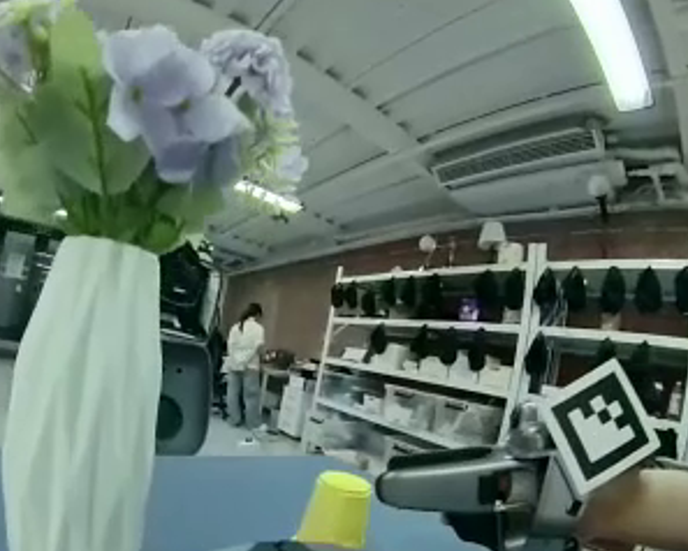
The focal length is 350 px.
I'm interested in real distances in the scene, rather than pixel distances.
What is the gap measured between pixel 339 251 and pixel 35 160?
4758 millimetres

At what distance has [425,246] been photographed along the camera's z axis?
3184mm

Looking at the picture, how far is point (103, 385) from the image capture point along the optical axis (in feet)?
0.363

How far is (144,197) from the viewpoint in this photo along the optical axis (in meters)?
0.135

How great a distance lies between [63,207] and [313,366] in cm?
401.5

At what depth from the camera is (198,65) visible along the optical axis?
121mm

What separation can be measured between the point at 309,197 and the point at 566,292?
3.090 m

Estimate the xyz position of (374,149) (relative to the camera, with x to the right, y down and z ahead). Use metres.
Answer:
(0.290, -1.163, 3.328)

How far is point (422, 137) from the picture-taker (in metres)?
3.042

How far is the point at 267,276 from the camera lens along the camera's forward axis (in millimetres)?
5694

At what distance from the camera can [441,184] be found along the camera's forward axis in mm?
3087

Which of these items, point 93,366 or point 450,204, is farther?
point 450,204

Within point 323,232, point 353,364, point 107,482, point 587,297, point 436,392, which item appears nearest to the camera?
point 107,482

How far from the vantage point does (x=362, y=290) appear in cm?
348.7

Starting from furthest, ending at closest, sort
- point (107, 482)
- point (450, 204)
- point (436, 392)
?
point (450, 204)
point (436, 392)
point (107, 482)

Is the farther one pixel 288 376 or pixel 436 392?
pixel 288 376

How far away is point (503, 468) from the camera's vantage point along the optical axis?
0.668 feet

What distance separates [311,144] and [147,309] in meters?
3.470

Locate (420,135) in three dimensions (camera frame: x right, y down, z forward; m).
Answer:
(0.648, -1.178, 3.019)

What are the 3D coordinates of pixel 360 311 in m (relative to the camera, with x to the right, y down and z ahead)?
(0.166, 0.351, 3.532)

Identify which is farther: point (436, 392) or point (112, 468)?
point (436, 392)

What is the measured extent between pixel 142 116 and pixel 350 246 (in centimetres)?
463.5

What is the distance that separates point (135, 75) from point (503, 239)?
113.81 inches
